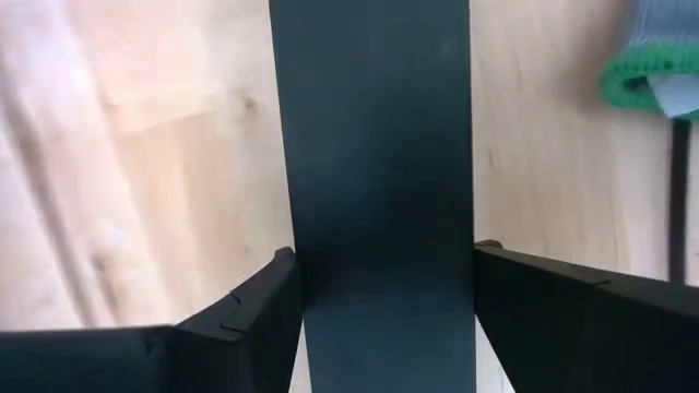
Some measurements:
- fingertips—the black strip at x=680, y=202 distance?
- 99mm
